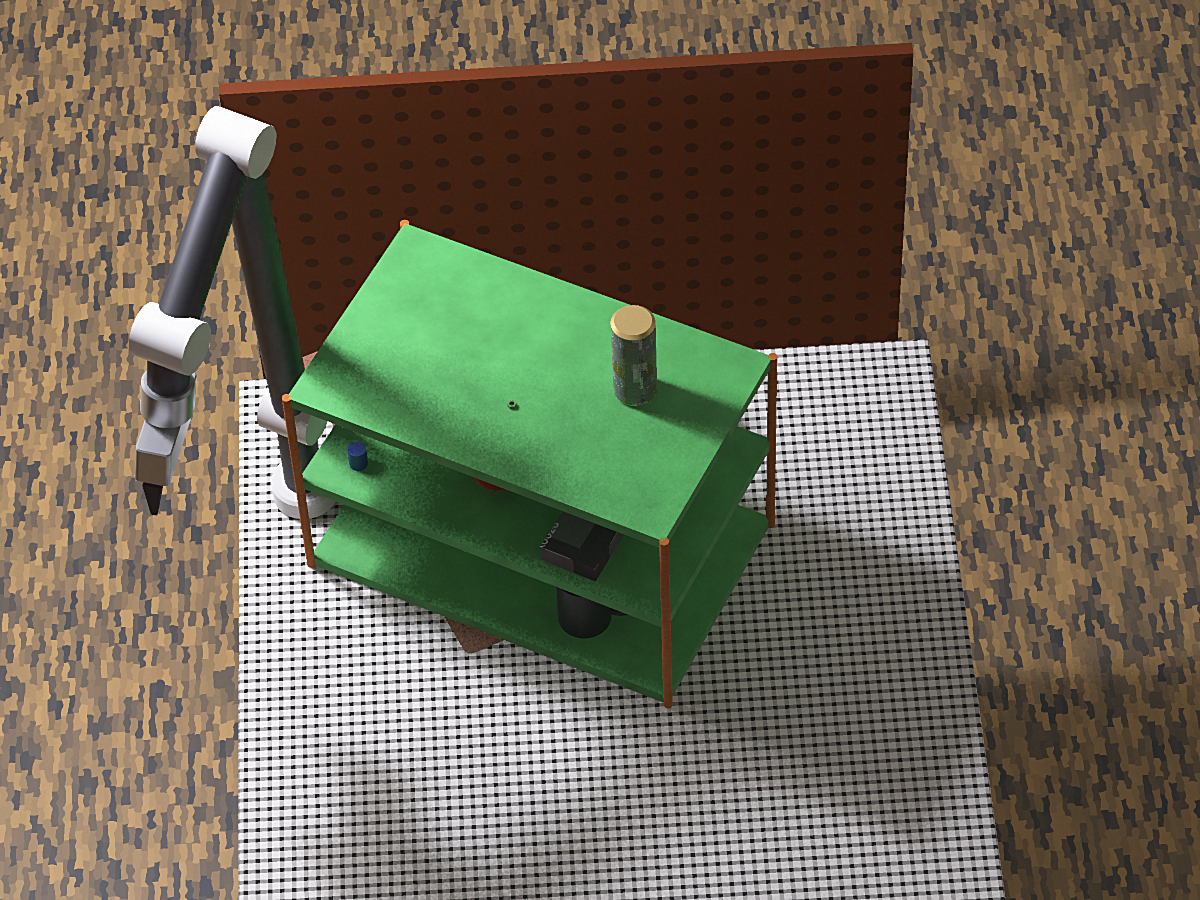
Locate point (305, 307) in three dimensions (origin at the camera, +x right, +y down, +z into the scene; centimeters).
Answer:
(-42.5, -20.6, 555.0)

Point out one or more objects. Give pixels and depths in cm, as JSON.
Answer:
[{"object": "can", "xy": [634, 355], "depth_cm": 454.0}, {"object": "cap", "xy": [357, 456], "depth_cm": 475.7}]

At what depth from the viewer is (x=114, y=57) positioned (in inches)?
251.35

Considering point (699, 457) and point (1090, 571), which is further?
point (1090, 571)

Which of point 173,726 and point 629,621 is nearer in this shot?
point 629,621

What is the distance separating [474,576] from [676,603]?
34.4 centimetres

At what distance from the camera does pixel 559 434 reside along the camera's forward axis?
4.599 metres

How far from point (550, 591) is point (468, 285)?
41.3 centimetres

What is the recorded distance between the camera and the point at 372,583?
4.886 m

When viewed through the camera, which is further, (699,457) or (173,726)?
(173,726)

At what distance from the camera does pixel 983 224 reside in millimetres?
6114

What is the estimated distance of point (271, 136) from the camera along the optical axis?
4396 millimetres

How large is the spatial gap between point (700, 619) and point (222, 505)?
1.216 m

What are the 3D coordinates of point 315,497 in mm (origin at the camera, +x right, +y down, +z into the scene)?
(-366, 61, 4942)

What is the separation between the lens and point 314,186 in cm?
534.1

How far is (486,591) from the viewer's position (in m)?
4.867

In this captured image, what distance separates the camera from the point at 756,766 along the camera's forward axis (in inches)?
185.78

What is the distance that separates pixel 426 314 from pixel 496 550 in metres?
0.302
